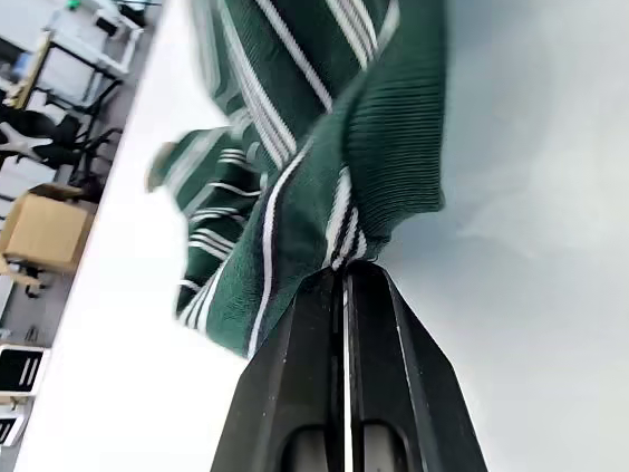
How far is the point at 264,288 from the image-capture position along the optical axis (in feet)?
0.337

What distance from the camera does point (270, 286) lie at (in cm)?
10.2

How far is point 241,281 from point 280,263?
1.5cm

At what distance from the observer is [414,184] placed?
9.4 cm

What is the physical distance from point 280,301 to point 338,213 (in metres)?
0.033

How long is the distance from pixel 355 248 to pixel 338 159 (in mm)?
25

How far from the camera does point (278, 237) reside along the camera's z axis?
3.84 inches

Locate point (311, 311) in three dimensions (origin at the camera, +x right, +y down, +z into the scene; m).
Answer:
(-0.001, 0.016, 0.070)

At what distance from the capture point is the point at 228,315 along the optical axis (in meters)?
0.107

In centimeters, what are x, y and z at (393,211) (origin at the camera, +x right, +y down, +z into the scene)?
(2.3, -0.7, 9.7)

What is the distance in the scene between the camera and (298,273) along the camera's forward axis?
9.8 centimetres

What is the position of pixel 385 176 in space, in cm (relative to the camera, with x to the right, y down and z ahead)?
(1.9, -1.6, 9.2)

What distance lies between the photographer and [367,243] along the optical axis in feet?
0.321

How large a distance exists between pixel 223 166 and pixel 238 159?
0.034 ft

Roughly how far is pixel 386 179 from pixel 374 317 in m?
0.042

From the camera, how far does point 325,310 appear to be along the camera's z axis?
0.071m

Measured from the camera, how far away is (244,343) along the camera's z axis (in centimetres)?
10.7
